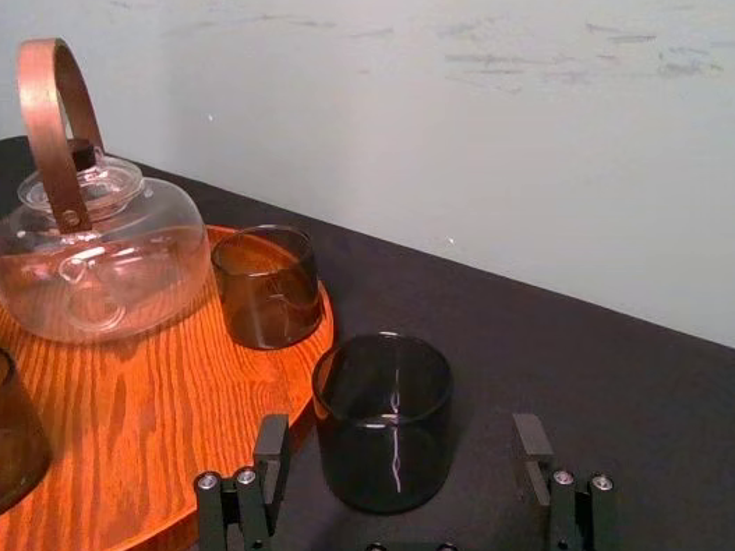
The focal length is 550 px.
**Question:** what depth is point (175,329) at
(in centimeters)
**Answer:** 37.9 centimetres.

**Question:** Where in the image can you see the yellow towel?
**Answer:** Not in view.

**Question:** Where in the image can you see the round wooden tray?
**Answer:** (113,396)

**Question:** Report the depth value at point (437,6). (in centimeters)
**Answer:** 37.6 centimetres.

